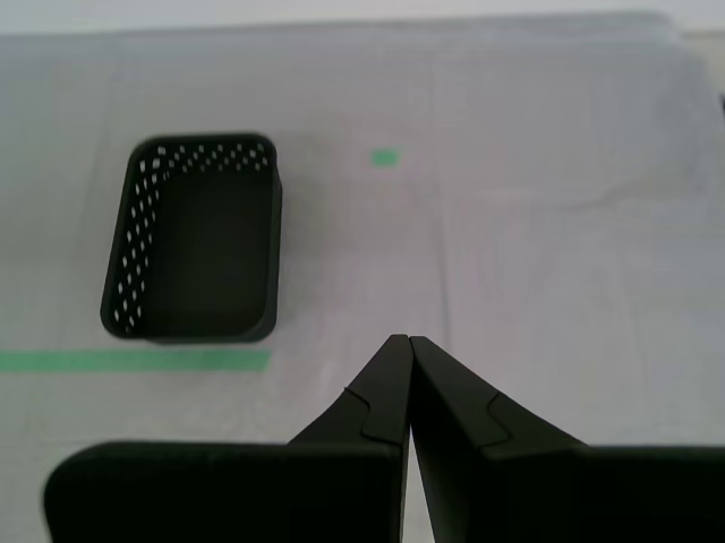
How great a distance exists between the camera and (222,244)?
42.8cm

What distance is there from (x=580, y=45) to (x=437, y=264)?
319 mm

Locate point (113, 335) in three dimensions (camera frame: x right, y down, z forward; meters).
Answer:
(-0.202, 0.049, 0.343)

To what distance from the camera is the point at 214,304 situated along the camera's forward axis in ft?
1.335

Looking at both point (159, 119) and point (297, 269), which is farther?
point (159, 119)

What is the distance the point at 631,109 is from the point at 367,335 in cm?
37.5

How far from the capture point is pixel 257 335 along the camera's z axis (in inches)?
14.40

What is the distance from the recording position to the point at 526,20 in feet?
1.685

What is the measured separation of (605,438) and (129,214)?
1.483 ft

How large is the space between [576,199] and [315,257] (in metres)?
0.265

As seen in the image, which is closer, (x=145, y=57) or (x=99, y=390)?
(x=99, y=390)

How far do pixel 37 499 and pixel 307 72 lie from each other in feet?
1.573

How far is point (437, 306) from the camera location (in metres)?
0.405

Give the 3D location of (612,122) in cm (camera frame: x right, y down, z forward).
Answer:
(25.7, -16.1, 46.7)

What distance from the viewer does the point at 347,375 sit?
386mm

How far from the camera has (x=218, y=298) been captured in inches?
16.10

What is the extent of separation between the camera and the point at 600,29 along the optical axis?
0.504 meters

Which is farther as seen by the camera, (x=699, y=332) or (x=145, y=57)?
(x=145, y=57)

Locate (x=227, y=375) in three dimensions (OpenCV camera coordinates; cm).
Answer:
(-12.7, 9.0, 38.8)

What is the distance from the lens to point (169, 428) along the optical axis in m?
0.374

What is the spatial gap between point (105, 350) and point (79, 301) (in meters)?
0.057
